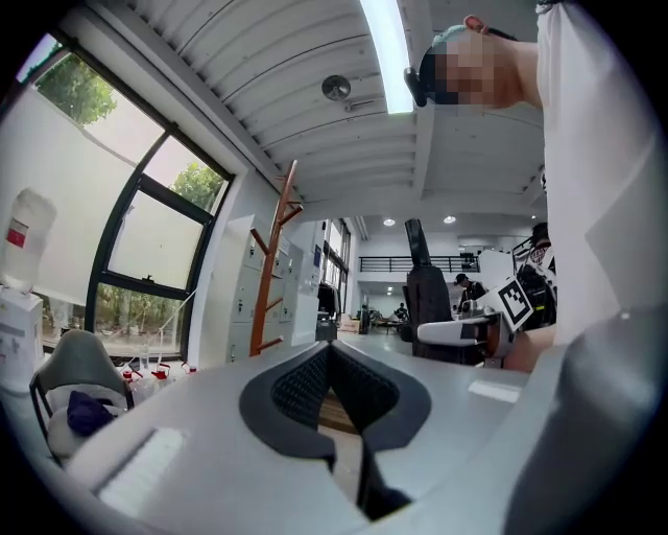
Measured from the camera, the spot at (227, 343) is 0.99 metres away.
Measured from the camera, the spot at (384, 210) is 2.33 metres away.
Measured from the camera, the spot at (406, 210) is 2.19 metres away.
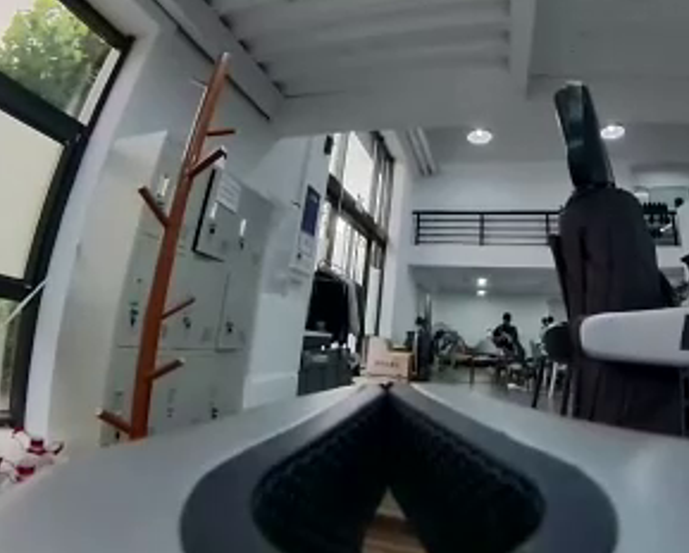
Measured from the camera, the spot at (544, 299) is 5.63 metres away.
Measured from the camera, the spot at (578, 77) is 2.00 metres away.
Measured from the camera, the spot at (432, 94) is 2.37 metres away.
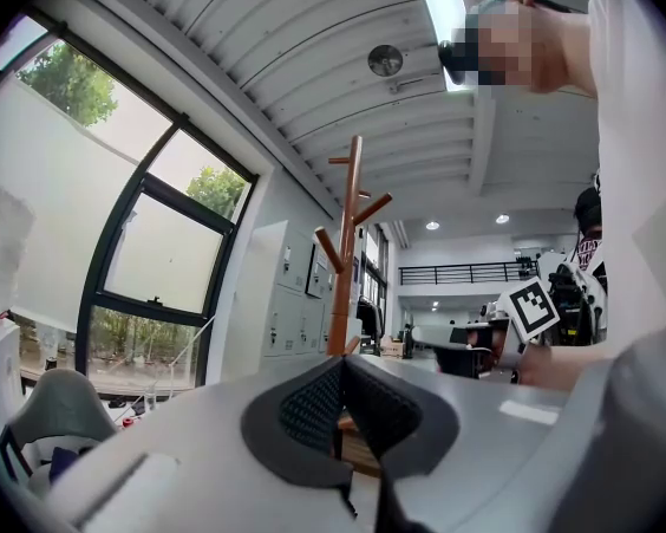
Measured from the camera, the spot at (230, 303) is 1.27 metres away.
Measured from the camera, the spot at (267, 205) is 1.62 metres away.
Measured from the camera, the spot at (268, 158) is 1.62 metres away.
